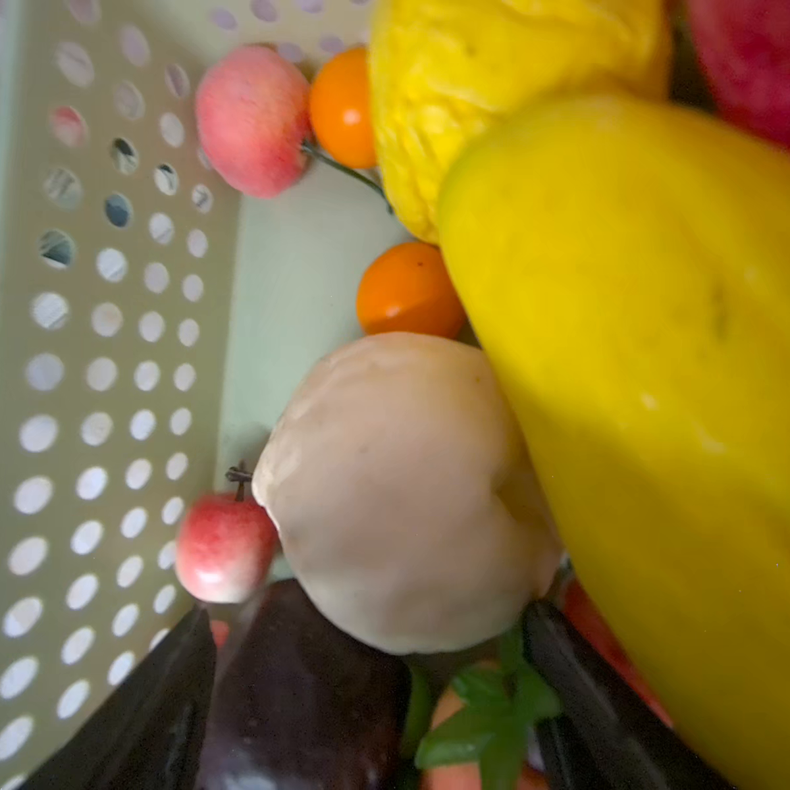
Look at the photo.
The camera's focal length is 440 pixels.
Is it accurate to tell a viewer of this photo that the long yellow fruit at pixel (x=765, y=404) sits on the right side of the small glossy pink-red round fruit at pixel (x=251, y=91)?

yes

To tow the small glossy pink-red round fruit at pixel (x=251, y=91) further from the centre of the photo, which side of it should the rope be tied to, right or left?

left

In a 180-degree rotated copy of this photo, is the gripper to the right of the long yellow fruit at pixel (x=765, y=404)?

yes

